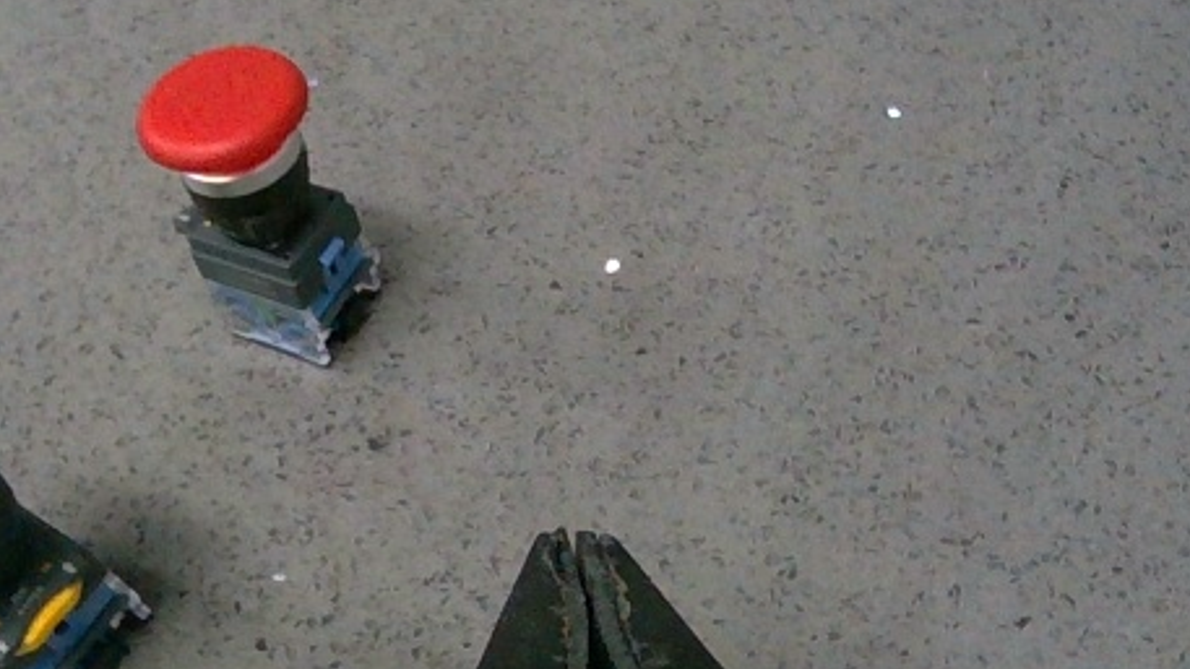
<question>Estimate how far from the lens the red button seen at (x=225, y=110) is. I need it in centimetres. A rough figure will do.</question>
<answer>23</answer>
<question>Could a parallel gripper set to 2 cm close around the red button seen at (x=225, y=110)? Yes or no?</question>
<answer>no</answer>
